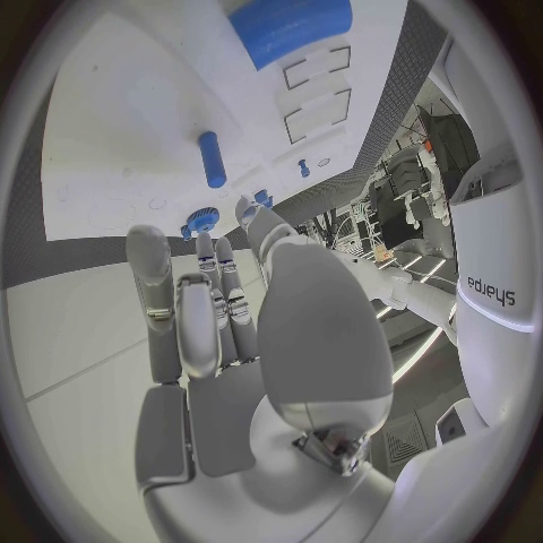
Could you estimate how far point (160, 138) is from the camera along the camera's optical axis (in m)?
0.093

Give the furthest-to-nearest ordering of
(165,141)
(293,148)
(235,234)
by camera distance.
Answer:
1. (235,234)
2. (293,148)
3. (165,141)

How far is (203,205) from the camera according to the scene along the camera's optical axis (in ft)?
0.760

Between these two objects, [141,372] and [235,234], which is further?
[141,372]

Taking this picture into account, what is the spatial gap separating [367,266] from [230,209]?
386mm

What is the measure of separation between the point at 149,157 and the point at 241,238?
441 mm

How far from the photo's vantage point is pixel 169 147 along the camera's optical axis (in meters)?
0.106

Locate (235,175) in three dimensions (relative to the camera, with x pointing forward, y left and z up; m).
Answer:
(0.196, 0.043, 0.107)

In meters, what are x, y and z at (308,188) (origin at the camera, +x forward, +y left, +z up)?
(0.345, -0.102, 0.162)

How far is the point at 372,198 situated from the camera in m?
1.476

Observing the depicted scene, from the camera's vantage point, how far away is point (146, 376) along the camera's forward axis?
0.717 metres

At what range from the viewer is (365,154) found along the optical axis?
0.255 m

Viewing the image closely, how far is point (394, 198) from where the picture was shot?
160.7cm

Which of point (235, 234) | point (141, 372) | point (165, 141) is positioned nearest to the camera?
point (165, 141)

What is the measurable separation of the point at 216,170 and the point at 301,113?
9.3 centimetres

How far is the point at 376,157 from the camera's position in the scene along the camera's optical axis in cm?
27.7

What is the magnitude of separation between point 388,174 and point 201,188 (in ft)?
7.630

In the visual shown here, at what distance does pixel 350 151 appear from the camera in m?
0.226

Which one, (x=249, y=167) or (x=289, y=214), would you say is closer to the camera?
(x=249, y=167)

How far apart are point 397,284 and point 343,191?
0.317 meters

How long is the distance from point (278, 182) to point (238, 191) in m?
0.075

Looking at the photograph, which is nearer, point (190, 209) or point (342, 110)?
point (342, 110)

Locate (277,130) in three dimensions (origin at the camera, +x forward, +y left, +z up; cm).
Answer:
(14.4, -1.2, 12.6)
